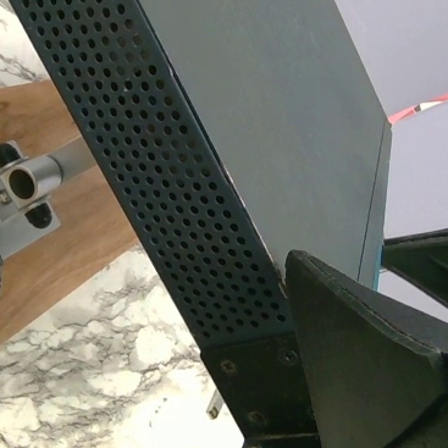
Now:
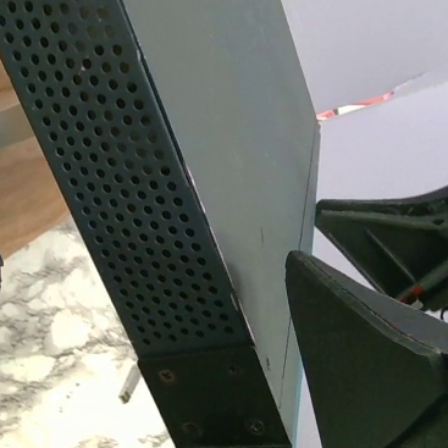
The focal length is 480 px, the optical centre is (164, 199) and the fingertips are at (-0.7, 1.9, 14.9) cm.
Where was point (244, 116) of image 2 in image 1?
[290, 119]
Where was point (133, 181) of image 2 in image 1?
[178, 184]
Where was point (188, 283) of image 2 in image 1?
[238, 276]
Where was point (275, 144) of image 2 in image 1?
[330, 143]
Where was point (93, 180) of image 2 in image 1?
[144, 187]
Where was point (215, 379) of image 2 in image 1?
[273, 366]
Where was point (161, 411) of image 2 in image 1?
[227, 403]
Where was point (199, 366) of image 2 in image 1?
[257, 355]
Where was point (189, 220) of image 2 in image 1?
[232, 215]
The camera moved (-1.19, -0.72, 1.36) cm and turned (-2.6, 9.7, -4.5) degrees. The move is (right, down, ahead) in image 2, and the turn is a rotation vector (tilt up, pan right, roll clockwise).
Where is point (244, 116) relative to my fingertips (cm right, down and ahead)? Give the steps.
In image 1: (290, 119)
Lens distortion: small
With the camera's turn undone = (290, 119) rotated by (2.6, -9.7, 4.5) degrees = (213, 106)
Parallax in x = 213 - 244 = -31 px
Pixels from centre = 213 - 164 = 49 px
Depth = (focal length × move right - pixels from centre × move ahead) / parallax = (480 × (-1.19) - 49 × 1.36) / (-31) = (-571.2 - 66.64) / (-31) = -637.84 / (-31) = 20.6 cm
Right of the camera = (x - centre x) × depth / focal length = (244 - 164) × 20.6 / 480 = 3.4 cm
Down from the camera = (y - centre y) × depth / focal length = (116 - 199) × 20.6 / 480 = -3.6 cm
From the fingertips = (right, down, depth) - fingertips = (3.4, -3.6, 20.6) - (-0.7, 1.9, 14.9) = (4.1, -5.5, 5.7) cm
Would the fingertips close on that exact spot? no
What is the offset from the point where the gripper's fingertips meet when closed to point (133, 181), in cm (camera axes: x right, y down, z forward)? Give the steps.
In image 1: (178, 184)
Lens distortion: small
With the camera's turn undone = (178, 184) rotated by (2.6, -9.7, 4.5) degrees = (98, 160)
Parallax in x = 98 - 133 = -35 px
Pixels from centre = 98 - 164 = -66 px
Depth = (focal length × move right - pixels from centre × move ahead) / parallax = (480 × (-1.19) - (-66) × 1.36) / (-35) = (-571.2 - (-89.76)) / (-35) = -481.44 / (-35) = 13.8 cm
Right of the camera = (x - centre x) × depth / focal length = (133 - 164) × 13.8 / 480 = -0.9 cm
Down from the camera = (y - centre y) × depth / focal length = (181 - 199) × 13.8 / 480 = -0.5 cm
From the fingertips = (right, down, depth) - fingertips = (-0.9, -0.5, 13.8) - (-0.7, 1.9, 14.9) = (-0.2, -2.4, -1.1) cm
Would the fingertips close on that exact spot? no
